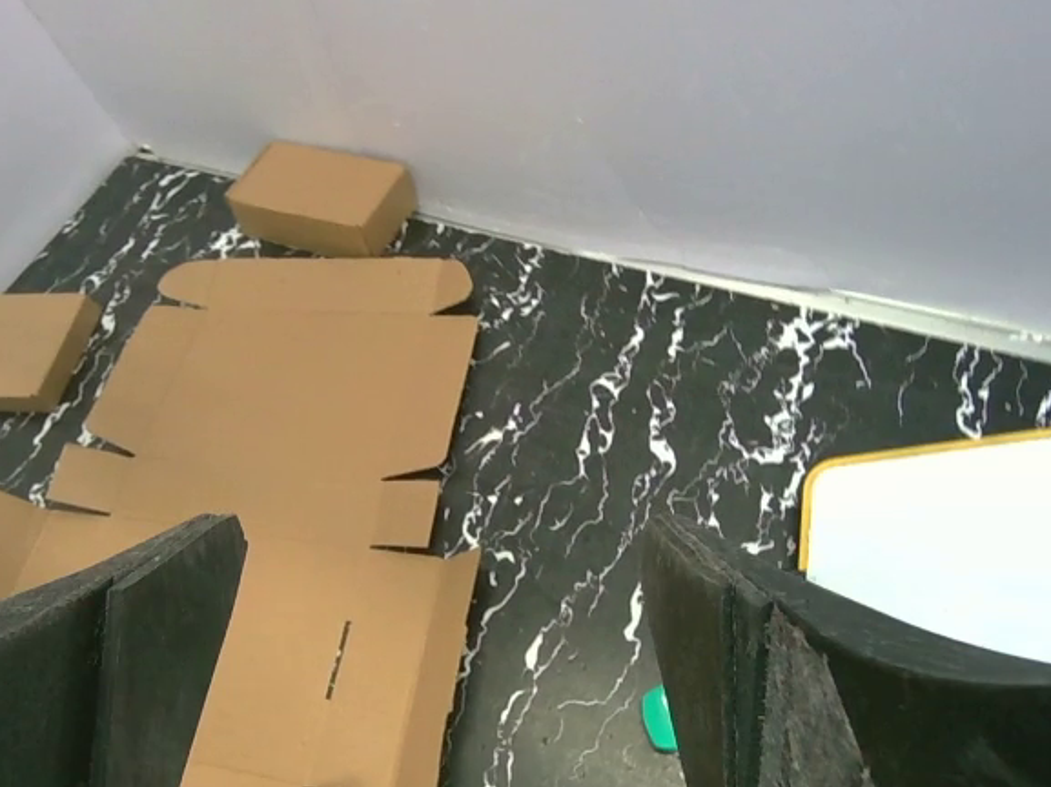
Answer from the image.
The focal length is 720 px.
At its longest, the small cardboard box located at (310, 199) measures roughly 19.5 centimetres.
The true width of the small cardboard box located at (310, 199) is 10.9 centimetres.
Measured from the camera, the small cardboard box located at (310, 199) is 73.6 centimetres away.
